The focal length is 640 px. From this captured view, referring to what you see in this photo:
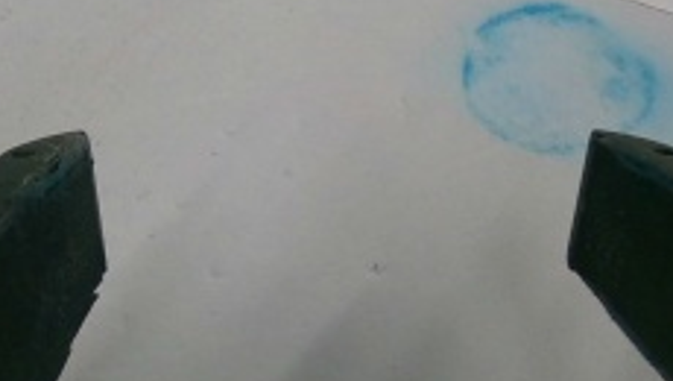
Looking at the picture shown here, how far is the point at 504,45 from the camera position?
0.169m

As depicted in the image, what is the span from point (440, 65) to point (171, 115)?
2.86 inches

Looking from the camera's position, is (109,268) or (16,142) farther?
(16,142)

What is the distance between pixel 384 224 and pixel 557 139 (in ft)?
0.151

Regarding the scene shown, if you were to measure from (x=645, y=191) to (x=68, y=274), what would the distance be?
0.079 metres

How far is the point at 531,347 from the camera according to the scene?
127 mm

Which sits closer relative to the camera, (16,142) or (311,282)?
(311,282)

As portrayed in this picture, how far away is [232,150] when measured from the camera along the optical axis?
161mm

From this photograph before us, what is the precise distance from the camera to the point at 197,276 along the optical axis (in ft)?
0.468

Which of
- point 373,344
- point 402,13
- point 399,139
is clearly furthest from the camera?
point 402,13

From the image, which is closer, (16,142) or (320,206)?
(320,206)

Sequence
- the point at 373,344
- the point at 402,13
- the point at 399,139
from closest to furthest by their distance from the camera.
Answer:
the point at 373,344 → the point at 399,139 → the point at 402,13

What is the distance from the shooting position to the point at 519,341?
0.419 ft

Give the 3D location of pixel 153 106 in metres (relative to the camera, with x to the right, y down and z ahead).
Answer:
(-0.050, -0.023, 0.172)

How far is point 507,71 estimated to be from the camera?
16.5 centimetres

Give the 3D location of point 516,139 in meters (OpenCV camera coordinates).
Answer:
(0.042, -0.012, 0.153)

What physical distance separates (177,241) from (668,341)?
10.4 centimetres

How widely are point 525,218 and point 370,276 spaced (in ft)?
0.120

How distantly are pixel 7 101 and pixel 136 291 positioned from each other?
0.079m

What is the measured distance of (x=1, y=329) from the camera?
0.225ft

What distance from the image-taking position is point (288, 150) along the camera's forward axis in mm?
159

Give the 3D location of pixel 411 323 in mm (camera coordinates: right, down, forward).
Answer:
(15, 28, 132)

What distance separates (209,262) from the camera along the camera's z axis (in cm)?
14.4
